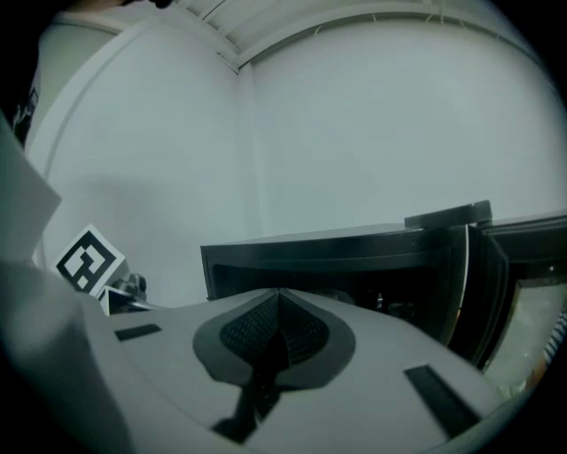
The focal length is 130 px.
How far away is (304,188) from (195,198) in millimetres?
512

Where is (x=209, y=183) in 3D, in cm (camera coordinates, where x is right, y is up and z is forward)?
(-36.9, 20.8, 60.4)

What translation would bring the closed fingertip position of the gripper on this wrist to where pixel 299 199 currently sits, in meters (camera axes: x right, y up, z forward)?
(0.087, 0.173, 0.530)

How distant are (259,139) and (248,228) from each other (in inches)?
21.32

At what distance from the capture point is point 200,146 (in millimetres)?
567

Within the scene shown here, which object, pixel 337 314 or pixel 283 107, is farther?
pixel 283 107

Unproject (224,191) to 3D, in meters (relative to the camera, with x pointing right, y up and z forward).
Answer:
(-0.314, 0.175, 0.671)

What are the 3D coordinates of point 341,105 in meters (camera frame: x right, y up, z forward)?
(0.295, 0.604, 0.515)

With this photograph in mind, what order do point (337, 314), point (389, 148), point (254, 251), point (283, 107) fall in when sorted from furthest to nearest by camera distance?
point (283, 107), point (389, 148), point (254, 251), point (337, 314)

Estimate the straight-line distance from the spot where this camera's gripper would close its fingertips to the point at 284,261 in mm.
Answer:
39

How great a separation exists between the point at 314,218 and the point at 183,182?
0.621 m

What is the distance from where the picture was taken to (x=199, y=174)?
22.21 inches

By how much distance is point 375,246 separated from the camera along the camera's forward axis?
100 millimetres

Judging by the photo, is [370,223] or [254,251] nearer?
[254,251]

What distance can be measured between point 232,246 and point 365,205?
54.1 centimetres

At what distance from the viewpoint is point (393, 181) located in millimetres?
448

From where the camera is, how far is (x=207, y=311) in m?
0.063

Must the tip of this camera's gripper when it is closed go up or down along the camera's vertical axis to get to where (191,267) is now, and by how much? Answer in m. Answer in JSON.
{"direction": "down", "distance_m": 0.130}

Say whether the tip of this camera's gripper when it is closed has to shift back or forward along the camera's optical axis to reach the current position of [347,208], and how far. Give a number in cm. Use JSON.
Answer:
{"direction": "forward", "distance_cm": 43.6}

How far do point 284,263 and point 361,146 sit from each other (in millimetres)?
629

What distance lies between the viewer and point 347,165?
531 mm

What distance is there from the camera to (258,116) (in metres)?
0.731

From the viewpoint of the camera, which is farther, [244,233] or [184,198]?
[244,233]

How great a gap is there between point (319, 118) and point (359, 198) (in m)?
0.458

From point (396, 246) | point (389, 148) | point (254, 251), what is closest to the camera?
point (396, 246)

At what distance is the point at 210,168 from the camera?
2.005 ft

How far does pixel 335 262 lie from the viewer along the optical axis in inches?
4.61
